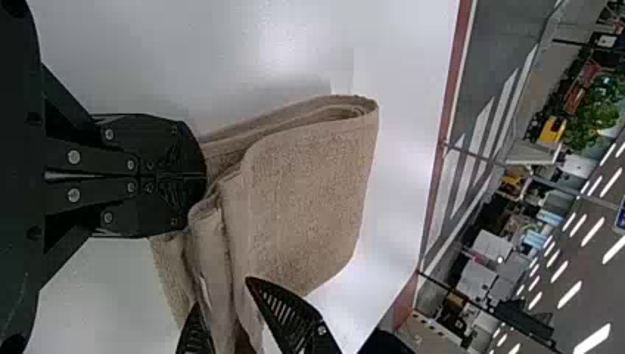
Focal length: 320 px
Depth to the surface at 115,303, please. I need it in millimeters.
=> 207 mm
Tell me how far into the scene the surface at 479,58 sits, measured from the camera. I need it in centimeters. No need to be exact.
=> 316 cm
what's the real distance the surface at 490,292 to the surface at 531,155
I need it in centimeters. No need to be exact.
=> 375 cm
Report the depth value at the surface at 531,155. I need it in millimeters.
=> 6258 mm
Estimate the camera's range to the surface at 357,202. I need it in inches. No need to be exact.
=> 12 in
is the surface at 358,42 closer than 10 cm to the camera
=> no
